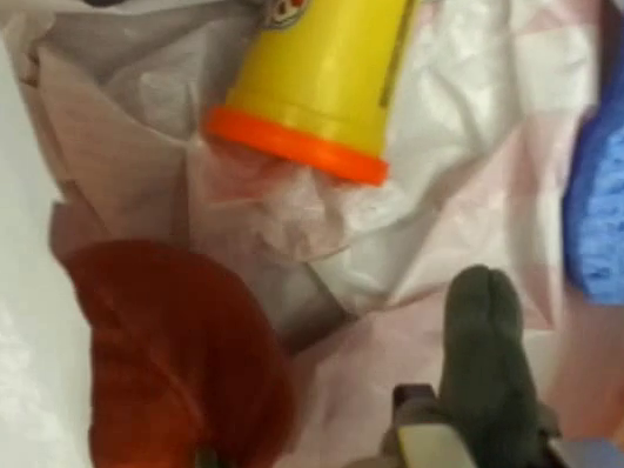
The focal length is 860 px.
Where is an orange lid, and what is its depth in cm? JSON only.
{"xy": [240, 127], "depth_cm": 22.2}
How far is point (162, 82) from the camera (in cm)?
24.3
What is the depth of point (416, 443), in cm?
12.8
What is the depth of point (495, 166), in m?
0.262
